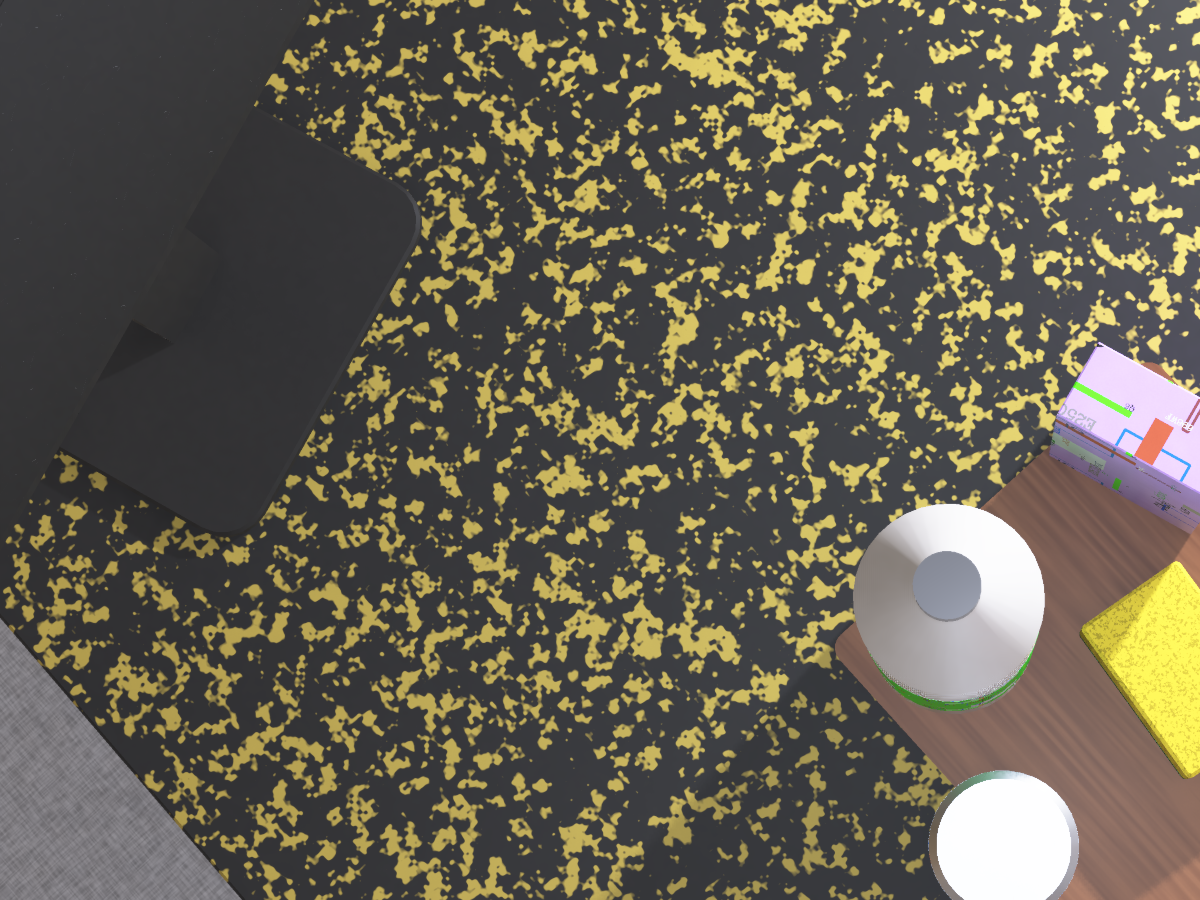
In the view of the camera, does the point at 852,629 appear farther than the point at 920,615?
Yes

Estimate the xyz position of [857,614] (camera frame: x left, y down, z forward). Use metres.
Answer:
(-0.119, 0.076, 1.456)

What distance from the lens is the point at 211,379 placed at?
1739mm

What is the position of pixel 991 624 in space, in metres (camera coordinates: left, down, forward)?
(-0.176, 0.078, 1.414)

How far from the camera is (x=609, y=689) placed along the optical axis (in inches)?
67.02

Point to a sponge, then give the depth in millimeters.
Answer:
[1156, 660], 1630 millimeters

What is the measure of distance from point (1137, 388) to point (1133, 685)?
18.5 cm

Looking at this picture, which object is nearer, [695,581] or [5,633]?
[695,581]

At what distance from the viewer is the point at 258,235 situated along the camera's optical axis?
174.6 centimetres

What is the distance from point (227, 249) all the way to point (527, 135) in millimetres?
178

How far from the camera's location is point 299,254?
1.742 metres

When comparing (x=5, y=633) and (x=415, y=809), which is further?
(x=5, y=633)

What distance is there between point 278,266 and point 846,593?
0.361 metres

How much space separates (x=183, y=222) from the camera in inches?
63.94

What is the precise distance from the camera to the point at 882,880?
65.86 inches

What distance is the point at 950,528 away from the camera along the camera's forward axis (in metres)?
1.432

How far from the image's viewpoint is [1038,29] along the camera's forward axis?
5.640 feet

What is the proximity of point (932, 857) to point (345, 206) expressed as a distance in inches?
19.22

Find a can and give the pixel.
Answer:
(1003, 840)
